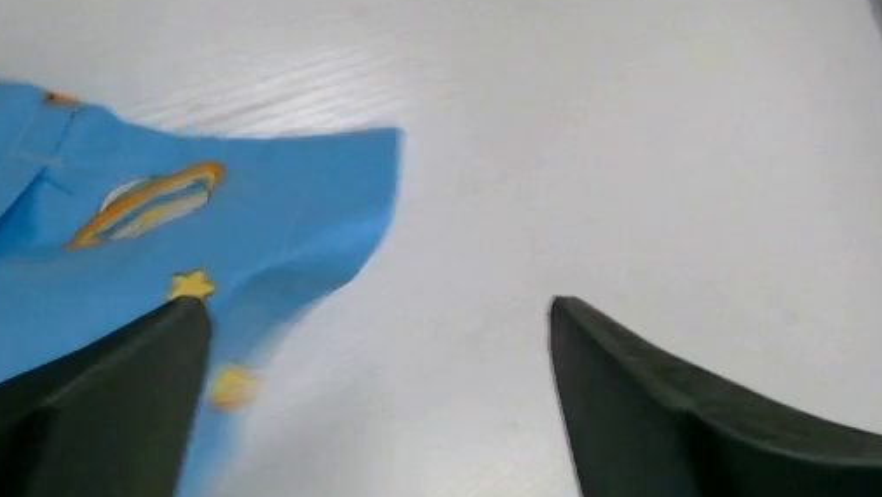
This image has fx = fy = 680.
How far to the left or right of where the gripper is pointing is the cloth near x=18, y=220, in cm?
left by 12.6 cm

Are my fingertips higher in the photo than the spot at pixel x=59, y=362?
yes

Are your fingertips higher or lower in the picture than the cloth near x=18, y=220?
lower

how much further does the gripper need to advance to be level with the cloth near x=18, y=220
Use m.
0.071 m

